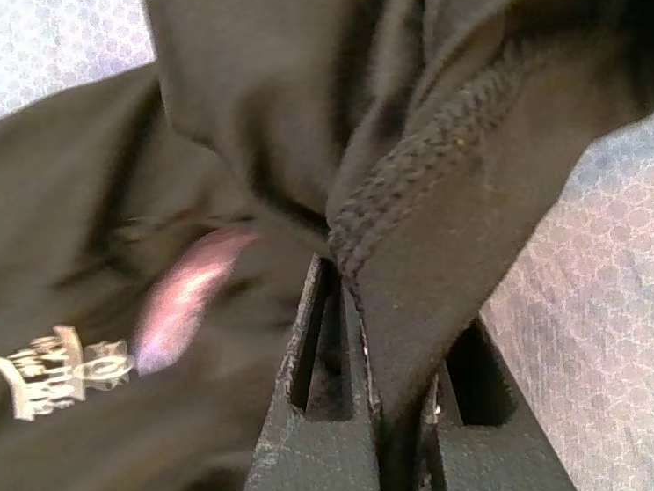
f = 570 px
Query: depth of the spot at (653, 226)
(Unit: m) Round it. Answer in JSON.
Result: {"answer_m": 0.22}
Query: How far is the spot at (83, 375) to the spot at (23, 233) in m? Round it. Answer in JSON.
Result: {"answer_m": 0.06}
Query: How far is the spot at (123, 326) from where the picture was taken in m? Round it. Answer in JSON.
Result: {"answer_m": 0.23}
